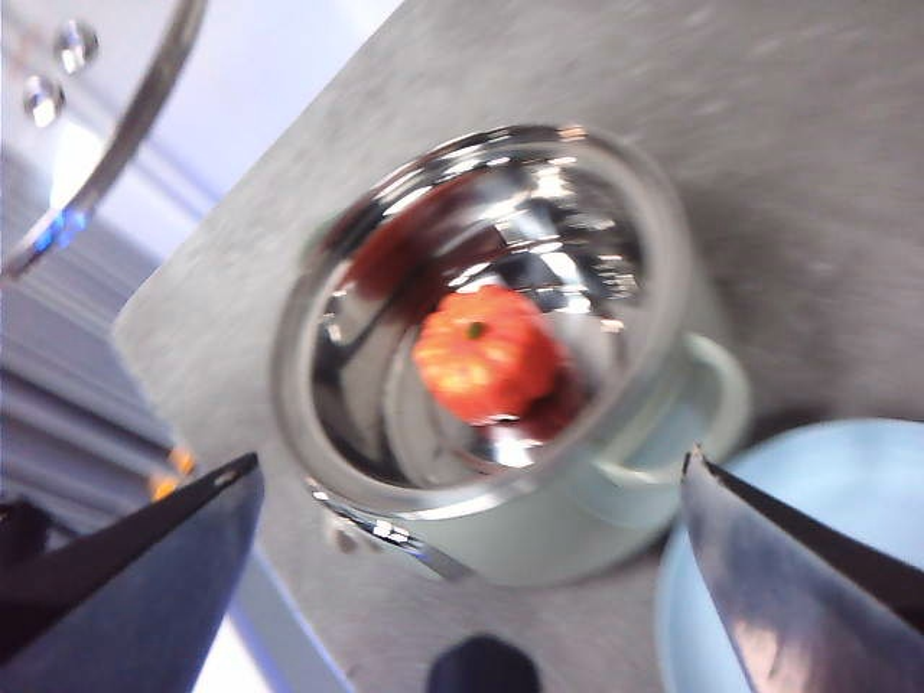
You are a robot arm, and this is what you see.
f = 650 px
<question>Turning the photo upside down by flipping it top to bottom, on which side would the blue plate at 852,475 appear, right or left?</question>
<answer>right</answer>
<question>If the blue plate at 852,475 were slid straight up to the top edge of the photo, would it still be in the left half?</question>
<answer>no</answer>
